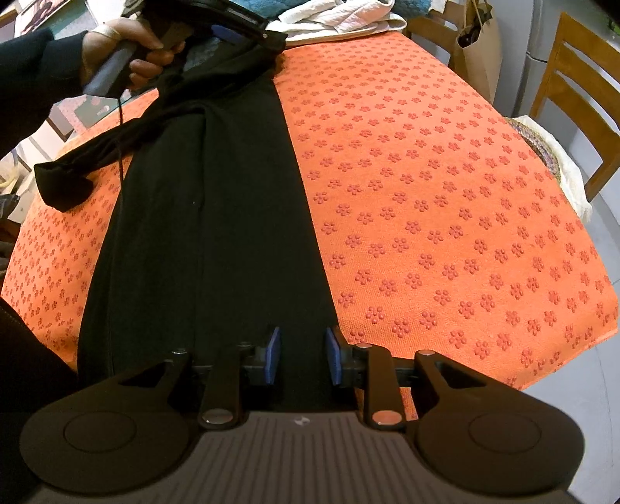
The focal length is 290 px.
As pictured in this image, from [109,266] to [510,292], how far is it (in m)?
0.320

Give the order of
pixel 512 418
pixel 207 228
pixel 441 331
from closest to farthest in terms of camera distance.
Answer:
1. pixel 512 418
2. pixel 441 331
3. pixel 207 228

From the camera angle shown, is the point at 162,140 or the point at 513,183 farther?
the point at 162,140

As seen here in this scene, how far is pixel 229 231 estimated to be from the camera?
0.201 meters

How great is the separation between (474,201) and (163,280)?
9.69 inches

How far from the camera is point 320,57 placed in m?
0.366

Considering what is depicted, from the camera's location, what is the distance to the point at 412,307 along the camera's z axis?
16.8cm

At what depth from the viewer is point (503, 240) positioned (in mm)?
175

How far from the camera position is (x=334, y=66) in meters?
0.338

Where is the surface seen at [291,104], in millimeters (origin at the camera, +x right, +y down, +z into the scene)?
(-12, -187, 303)

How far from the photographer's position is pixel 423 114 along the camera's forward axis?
0.844 feet

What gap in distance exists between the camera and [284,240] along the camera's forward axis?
0.631 ft

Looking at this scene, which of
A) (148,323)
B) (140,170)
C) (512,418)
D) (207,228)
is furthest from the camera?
(140,170)

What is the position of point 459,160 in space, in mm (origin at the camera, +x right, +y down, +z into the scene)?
(140, -92, 219)

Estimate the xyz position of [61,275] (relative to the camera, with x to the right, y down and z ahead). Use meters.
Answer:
(-0.287, 0.013, 0.257)

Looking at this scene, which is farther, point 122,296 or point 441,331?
point 122,296

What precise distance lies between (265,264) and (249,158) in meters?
0.106

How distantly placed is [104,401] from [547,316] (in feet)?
0.767

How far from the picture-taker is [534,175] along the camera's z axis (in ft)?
0.644

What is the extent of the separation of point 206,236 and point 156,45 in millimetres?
212

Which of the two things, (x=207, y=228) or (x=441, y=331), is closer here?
(x=441, y=331)

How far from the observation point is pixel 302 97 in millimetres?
306

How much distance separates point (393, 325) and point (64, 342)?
30.0 centimetres
